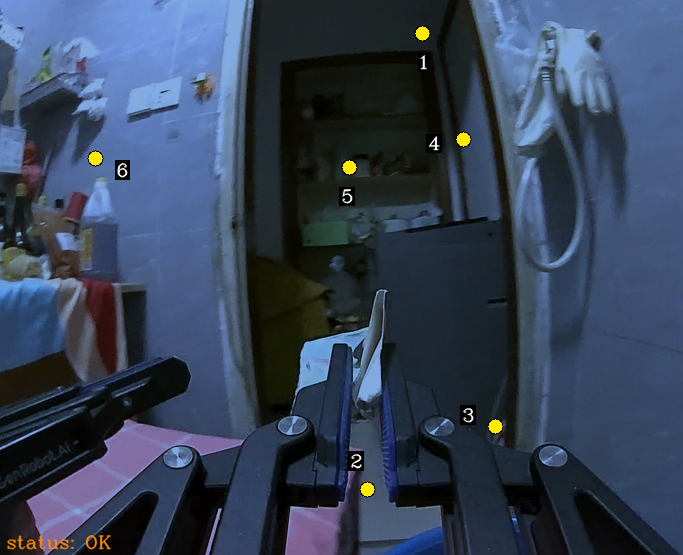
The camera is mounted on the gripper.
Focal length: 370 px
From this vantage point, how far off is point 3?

1.126 m

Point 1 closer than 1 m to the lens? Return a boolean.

false

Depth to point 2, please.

1.130 m

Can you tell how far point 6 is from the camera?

0.846 m

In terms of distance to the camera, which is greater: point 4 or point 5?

point 5

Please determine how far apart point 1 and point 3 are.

2.104 m

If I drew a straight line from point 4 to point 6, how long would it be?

1.679 m

